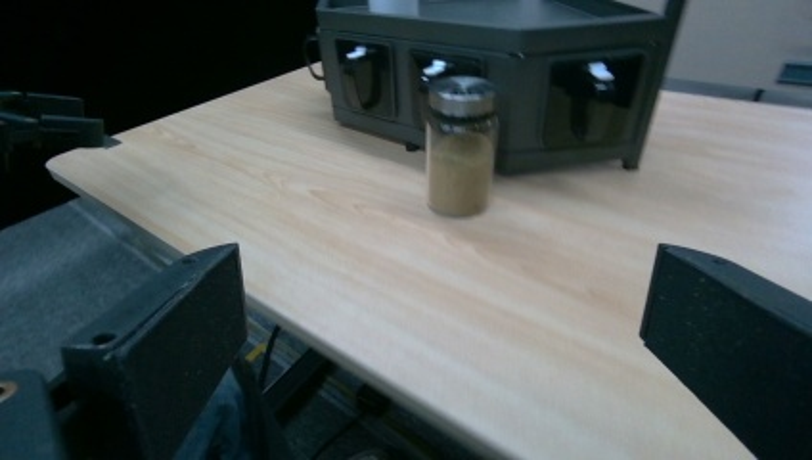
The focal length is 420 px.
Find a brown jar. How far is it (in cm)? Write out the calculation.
Pixel: (460, 146)
Endpoints: (461, 75), (461, 215)
Apparent size = 215 − 75 = 140 px
Real size ≈ 11.9 cm
Distance from the camera = focal length × real size / apparent size = 420 × 11.9 / 140 = 35.7 cm
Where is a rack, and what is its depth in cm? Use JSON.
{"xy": [518, 58], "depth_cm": 34.8}
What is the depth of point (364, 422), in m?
0.862
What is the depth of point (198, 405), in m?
0.072
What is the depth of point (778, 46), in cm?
122.7
